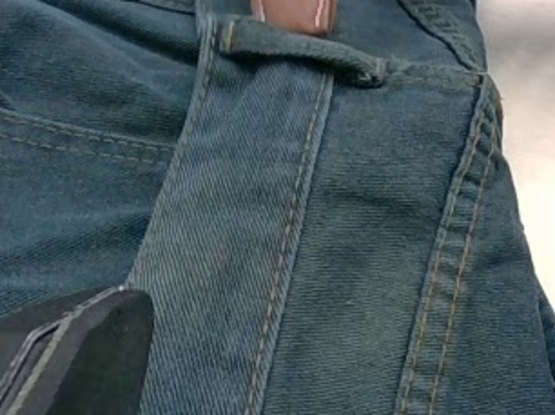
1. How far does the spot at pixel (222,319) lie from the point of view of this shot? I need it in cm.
~14.5 centimeters
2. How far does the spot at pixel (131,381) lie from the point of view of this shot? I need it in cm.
~9.6 centimeters
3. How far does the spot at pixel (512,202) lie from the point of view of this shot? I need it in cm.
~17.8 centimeters
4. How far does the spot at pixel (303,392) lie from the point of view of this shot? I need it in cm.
~14.1 centimeters
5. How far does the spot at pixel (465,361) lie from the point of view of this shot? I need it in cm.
~15.0 centimeters
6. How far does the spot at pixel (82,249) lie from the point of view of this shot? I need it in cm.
~15.5 centimeters
